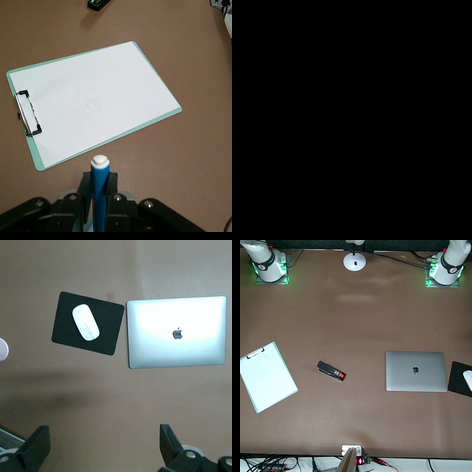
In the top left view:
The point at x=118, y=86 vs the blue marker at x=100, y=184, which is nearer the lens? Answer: the blue marker at x=100, y=184
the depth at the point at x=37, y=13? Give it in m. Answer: 0.476 m
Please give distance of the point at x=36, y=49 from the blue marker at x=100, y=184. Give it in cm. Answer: 37.8 cm
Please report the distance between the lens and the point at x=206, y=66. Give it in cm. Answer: 48.2 cm
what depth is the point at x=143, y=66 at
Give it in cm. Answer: 44.3 cm
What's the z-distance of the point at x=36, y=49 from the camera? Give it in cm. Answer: 41.9 cm
